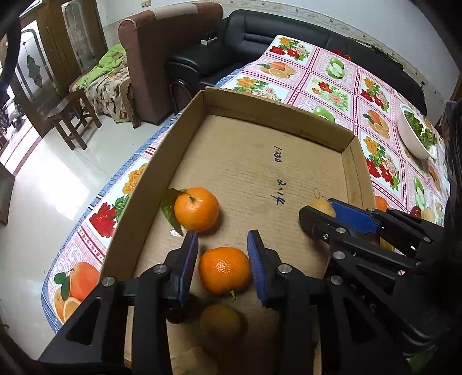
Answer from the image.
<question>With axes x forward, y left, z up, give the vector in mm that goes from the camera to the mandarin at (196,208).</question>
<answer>124, 18, -14</answer>
